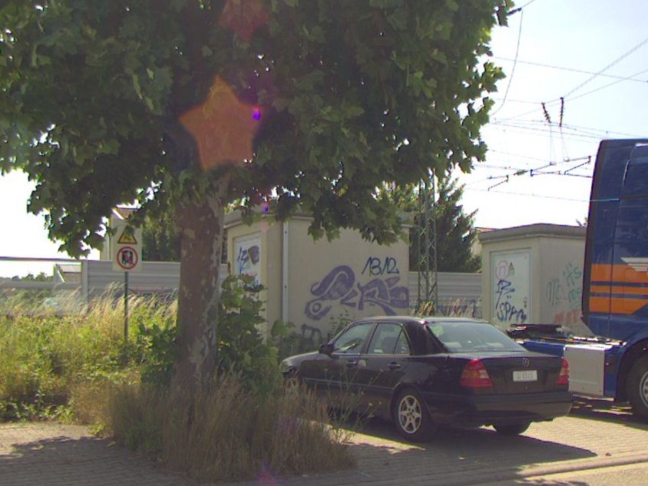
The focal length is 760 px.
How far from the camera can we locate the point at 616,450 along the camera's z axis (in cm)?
786

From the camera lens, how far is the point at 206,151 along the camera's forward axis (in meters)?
7.66

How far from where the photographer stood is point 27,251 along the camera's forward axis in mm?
27202

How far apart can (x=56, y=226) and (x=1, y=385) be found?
7.97ft

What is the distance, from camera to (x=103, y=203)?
29.5ft

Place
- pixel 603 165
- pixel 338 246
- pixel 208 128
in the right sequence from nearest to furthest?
pixel 208 128
pixel 603 165
pixel 338 246

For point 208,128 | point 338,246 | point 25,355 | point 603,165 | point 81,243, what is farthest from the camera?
point 338,246

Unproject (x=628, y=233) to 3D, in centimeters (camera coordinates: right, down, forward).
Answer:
(422, -10, 1088)

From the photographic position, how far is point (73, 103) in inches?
280

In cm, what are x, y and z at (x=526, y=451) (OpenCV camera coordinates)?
(206, 205, 777)

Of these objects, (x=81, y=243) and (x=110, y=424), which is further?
(x=81, y=243)

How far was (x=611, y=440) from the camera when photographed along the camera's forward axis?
338 inches

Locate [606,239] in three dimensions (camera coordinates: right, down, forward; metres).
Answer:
(4.01, -0.03, 11.13)

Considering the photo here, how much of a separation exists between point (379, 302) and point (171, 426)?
7678mm

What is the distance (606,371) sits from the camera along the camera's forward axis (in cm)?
1095

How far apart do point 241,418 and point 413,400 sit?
2.44 m

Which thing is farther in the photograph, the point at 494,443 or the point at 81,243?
the point at 81,243

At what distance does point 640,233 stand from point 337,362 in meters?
5.58

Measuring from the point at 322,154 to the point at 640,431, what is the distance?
540 centimetres

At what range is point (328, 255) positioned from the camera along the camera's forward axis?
1360 centimetres

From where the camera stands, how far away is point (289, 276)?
13170 millimetres

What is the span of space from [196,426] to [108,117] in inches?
111

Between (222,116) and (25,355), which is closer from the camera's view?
(222,116)
